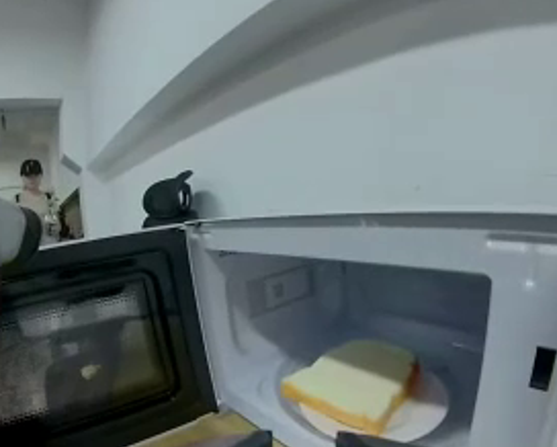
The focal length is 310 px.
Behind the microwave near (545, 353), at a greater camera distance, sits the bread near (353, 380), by 168 mm.
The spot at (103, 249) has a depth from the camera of 299 mm.
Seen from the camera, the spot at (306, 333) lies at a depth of 461 mm.
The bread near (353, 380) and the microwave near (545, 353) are 202 mm apart.
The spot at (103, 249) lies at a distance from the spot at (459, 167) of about 599 mm.
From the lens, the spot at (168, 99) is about 1281 mm away.
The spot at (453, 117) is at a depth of 554 mm.
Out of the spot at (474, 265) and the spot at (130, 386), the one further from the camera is the spot at (130, 386).
